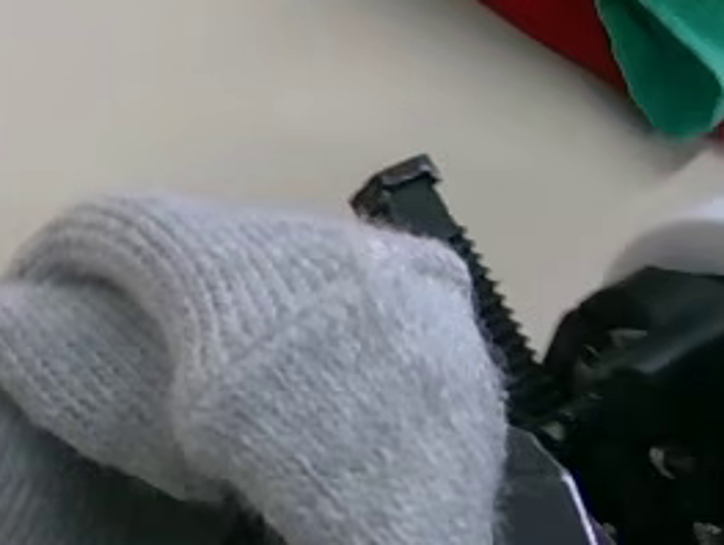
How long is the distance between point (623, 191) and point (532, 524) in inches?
8.02

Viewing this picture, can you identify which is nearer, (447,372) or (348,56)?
(447,372)

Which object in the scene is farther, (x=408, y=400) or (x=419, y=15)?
(x=419, y=15)

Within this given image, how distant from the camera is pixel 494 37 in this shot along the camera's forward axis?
0.27m

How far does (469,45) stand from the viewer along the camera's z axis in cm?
25.9

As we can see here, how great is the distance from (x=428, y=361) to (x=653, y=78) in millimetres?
225

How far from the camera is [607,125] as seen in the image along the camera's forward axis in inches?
10.79

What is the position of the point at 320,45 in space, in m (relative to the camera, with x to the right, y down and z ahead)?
(-0.009, -0.047, 0.231)

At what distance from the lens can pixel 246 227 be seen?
75mm

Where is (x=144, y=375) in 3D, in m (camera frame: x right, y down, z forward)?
(-0.015, 0.007, 0.074)

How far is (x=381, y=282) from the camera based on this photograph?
7.4 centimetres

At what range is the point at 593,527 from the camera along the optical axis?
7.2 centimetres

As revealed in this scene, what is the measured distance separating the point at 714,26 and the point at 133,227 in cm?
23.1

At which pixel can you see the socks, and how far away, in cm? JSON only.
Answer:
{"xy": [111, 516], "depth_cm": 8.3}

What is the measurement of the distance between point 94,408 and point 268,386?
1.7 centimetres

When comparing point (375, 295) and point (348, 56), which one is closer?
point (375, 295)

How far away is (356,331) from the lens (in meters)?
0.07

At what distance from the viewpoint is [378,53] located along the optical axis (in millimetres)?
241
